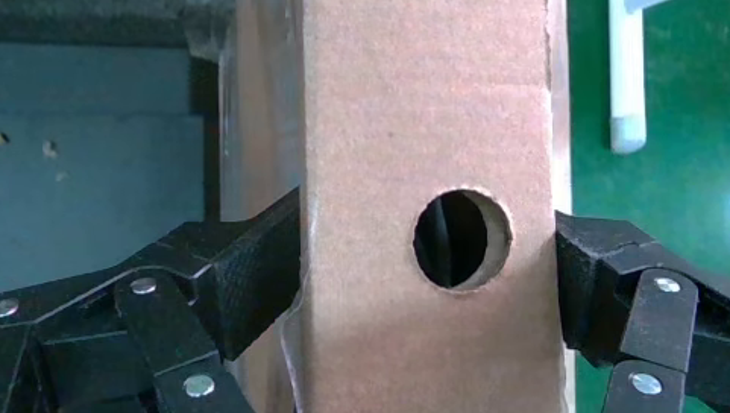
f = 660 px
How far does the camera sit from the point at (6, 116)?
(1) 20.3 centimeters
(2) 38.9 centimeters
2
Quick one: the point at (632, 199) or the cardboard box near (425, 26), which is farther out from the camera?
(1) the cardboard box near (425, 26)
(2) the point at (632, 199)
2
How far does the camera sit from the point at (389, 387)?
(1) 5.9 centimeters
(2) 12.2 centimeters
2
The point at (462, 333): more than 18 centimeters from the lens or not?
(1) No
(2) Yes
1
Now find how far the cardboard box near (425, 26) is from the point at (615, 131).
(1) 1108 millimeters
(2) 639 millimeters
1
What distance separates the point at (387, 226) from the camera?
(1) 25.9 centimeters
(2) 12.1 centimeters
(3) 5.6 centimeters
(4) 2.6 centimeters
2
